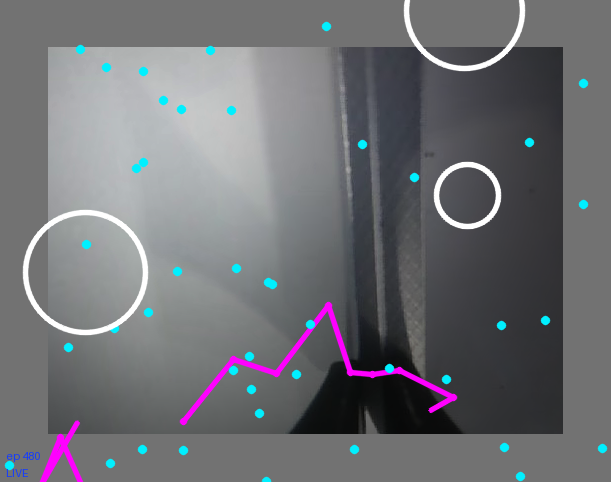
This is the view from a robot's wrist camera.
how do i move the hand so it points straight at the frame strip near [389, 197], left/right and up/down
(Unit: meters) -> Right 0.004 meters, up 0.045 meters.
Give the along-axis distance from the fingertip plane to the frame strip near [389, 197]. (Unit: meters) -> About 0.024 meters.
